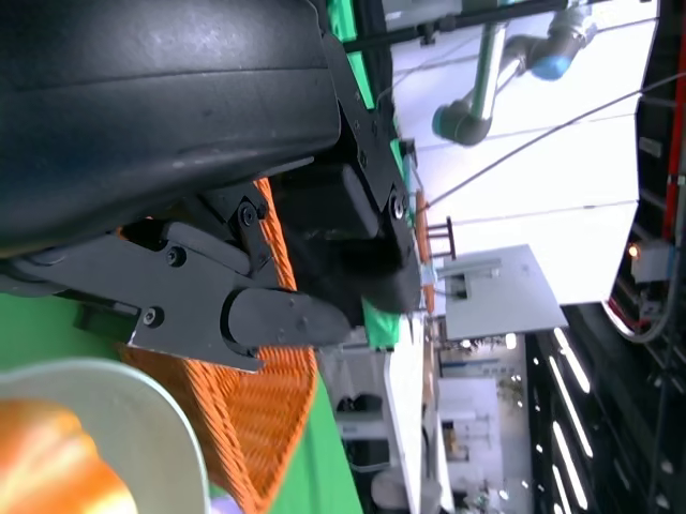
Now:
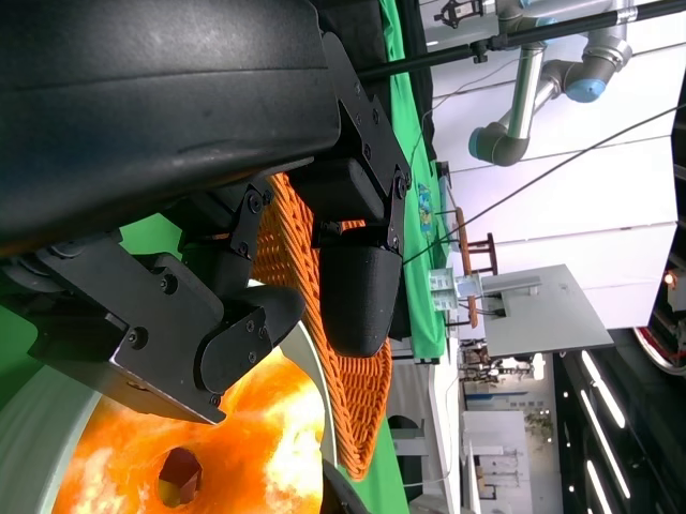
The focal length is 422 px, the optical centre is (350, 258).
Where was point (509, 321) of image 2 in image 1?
[470, 303]
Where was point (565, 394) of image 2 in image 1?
[535, 361]
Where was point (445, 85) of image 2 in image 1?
[406, 59]
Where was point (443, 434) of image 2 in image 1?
[399, 419]
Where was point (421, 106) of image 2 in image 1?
[377, 85]
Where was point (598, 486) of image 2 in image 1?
[563, 446]
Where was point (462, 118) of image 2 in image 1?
[425, 95]
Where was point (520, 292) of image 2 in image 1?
[482, 274]
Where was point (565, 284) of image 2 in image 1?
[526, 265]
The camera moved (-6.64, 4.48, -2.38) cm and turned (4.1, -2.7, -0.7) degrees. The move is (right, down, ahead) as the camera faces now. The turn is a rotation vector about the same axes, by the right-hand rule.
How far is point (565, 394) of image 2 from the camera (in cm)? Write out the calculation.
Match in image 1: (535, 361)
Lens distortion: small
Corrected for the turn = (535, 361) rotated by (-4.1, 2.7, 0.7) degrees = (562, 399)
Shift in y = 399 − 394 = 5 px, too small to triangulate
Estimated depth ≈ 484.9 cm
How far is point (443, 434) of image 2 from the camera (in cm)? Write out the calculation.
Match in image 1: (399, 419)
Lens distortion: small
Corrected for the turn = (399, 419) rotated by (-4.1, 2.7, 0.7) degrees = (419, 457)
Shift in x = 419 − 443 = -24 px
Pixels from centre = 419 − 350 = 69 px
Depth = (focal length × move right − pixels from centre × move ahead) / shift = (422 × (-6.64) − 69 × (-2.38)) / (-24) = (-2802.08 − (-164.22)) / (-24) = -2637.86 / (-24) = 109.9 cm
